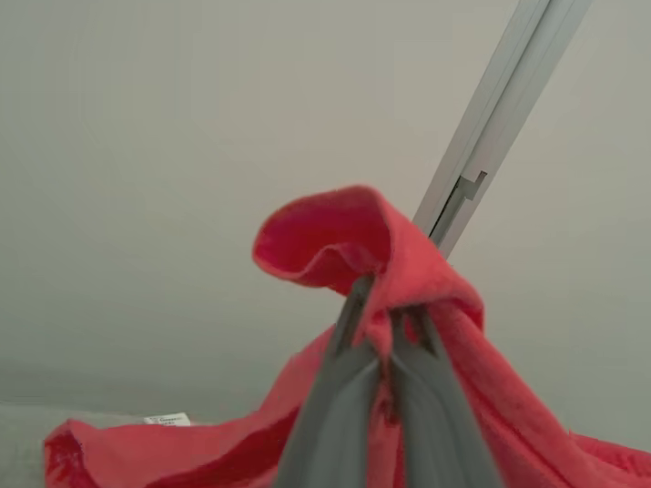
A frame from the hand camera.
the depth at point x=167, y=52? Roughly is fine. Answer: 15 inches.
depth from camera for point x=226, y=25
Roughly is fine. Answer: 15 inches.
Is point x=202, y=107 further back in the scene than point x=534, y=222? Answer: No.
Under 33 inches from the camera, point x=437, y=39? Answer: Yes.
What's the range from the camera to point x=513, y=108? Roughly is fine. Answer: 17 inches.
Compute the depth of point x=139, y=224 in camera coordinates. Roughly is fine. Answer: 18 inches.
